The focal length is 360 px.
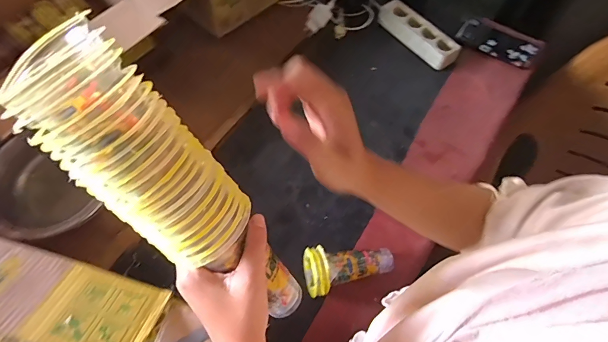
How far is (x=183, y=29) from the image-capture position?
0.78 m

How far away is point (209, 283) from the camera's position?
0.28 metres

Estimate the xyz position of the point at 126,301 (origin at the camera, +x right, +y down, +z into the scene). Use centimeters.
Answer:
(-22.8, 16.7, 45.9)

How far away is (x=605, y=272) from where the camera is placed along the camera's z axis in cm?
23.4

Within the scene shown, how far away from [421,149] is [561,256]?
1.496ft

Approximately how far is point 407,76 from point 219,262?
0.65m

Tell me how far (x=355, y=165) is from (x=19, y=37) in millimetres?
837

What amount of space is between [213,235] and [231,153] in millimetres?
351

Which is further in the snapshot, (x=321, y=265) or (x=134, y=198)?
(x=321, y=265)

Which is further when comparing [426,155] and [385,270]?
[426,155]

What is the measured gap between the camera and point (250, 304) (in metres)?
0.27

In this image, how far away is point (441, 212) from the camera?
377 millimetres

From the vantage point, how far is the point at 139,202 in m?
0.23

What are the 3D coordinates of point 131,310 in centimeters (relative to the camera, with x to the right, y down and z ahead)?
(-21.7, 17.5, 45.2)

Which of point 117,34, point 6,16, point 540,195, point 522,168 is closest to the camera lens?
point 540,195

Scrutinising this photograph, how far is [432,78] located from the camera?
782 mm

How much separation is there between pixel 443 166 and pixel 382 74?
0.786ft

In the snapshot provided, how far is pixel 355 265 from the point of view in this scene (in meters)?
0.58

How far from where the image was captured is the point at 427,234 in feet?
1.27

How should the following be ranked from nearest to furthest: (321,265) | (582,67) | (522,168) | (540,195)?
(540,195) < (321,265) < (582,67) < (522,168)

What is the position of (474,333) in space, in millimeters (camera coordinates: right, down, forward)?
(123, 118, 261)

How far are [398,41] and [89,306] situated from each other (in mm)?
776

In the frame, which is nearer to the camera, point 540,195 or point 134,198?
point 134,198
